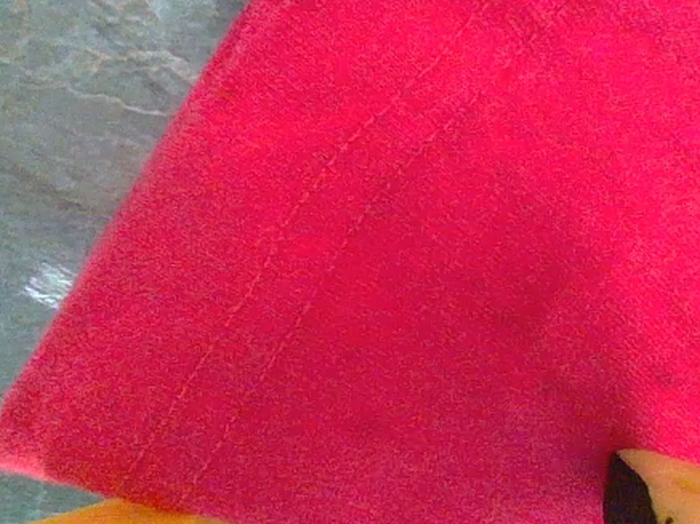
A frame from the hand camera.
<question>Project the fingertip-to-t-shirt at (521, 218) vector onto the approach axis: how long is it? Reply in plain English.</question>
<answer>Counting only the direction the gripper points, the t-shirt at (521, 218) is ahead of the jaw tips by 1.2 cm.</answer>
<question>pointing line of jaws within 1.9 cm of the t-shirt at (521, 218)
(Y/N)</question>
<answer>N</answer>
